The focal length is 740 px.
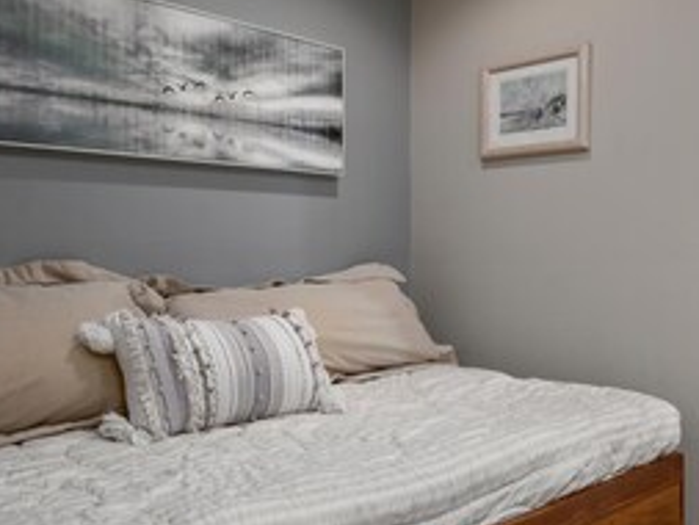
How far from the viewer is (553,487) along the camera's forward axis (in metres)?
1.66

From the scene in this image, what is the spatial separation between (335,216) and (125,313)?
1.12 m

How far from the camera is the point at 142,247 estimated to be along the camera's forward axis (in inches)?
90.6

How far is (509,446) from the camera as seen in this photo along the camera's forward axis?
5.32 feet

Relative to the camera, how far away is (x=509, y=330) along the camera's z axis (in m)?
2.73

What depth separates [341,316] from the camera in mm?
2366

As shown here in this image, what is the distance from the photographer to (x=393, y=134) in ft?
9.92

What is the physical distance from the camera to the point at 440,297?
298cm

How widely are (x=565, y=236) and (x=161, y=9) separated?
4.98 ft

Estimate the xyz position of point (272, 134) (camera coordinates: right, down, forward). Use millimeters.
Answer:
(-264, -445, 2563)

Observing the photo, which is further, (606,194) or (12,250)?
(606,194)

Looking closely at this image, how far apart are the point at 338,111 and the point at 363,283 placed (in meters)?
0.67

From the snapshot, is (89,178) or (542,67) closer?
(89,178)

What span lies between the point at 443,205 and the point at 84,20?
4.86 feet

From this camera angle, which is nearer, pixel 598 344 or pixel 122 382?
pixel 122 382

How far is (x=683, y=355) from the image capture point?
7.36ft

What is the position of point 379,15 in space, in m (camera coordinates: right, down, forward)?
(0.13, -1.00, 2.97)

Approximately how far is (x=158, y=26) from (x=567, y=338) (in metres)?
1.69

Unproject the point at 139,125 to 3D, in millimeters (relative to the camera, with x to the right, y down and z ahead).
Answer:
(-632, -414, 2253)

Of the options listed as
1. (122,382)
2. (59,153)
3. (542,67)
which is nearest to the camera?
(122,382)

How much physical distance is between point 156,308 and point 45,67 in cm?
73

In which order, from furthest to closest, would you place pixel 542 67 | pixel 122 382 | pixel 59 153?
pixel 542 67 > pixel 59 153 > pixel 122 382

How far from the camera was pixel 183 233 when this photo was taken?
2393mm
